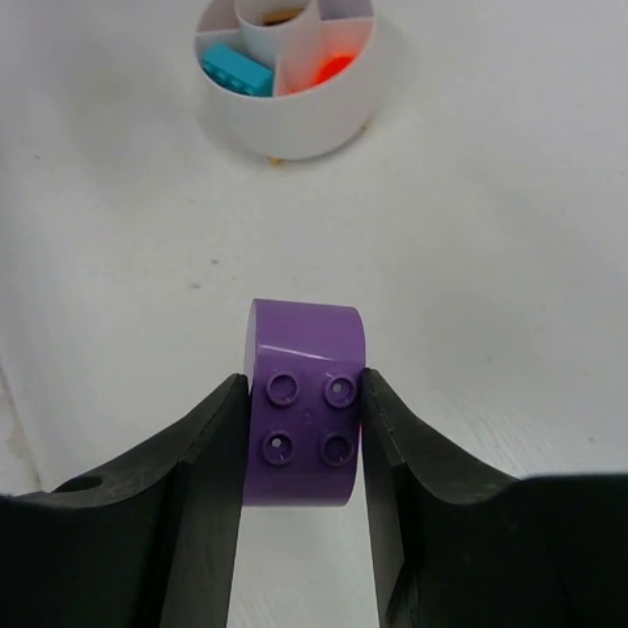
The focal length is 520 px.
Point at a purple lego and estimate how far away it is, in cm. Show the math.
Pixel: (305, 347)
Edges: (304, 304), (304, 504)
Apparent size = 504 - 304 = 200 px
Actual size ~ 5.8 cm
Depth = focal length * actual size / apparent size = 520 * 5.8 / 200 = 15.1 cm
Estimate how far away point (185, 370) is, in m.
0.420
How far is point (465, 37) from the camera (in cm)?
49.6
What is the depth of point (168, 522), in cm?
6.9
